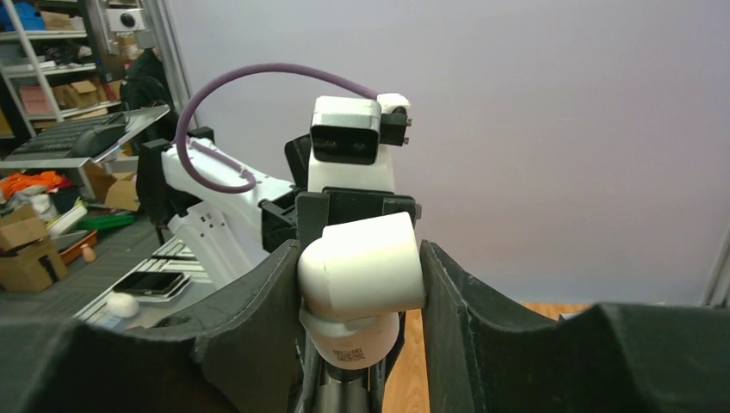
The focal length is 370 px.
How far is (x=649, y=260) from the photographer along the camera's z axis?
2.305 feet

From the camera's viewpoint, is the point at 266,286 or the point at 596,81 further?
the point at 596,81

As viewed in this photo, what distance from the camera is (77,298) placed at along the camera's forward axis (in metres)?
2.318

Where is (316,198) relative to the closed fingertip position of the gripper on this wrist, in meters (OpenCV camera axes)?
(-0.022, -0.022, 0.079)

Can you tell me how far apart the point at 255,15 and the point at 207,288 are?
603 mm

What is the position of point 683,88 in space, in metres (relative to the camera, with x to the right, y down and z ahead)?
(0.508, -0.183, 0.576)

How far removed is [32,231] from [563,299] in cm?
310.7

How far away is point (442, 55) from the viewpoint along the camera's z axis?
2.047 ft

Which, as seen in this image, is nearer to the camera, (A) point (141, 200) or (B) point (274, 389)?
(B) point (274, 389)

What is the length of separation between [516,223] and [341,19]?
499mm

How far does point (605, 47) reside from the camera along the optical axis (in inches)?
22.58

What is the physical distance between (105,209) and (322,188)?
374.0 centimetres

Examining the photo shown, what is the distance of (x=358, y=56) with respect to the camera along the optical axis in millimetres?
650

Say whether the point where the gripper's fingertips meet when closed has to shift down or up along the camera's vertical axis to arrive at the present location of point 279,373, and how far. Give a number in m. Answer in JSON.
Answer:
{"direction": "down", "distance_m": 0.029}

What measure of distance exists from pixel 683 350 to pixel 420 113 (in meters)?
0.669

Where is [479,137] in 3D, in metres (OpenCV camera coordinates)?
(0.214, -0.122, 0.670)

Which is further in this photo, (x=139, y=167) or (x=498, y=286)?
(x=498, y=286)

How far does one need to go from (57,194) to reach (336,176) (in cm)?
383.5

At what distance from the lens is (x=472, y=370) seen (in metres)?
0.068

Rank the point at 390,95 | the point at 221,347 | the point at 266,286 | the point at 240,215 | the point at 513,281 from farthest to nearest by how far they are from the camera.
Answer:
the point at 513,281 > the point at 240,215 > the point at 390,95 > the point at 266,286 > the point at 221,347

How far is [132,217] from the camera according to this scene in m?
3.195

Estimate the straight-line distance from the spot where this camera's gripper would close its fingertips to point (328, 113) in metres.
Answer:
0.099

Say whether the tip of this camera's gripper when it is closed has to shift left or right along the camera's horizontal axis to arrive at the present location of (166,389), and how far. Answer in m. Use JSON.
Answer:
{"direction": "left", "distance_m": 0.021}

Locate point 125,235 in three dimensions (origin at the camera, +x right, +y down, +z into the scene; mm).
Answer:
(-1964, 258, 3050)

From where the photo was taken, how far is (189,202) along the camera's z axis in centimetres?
50.5

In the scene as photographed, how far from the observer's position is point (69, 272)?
2.610 metres

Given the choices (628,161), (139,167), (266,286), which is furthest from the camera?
(628,161)
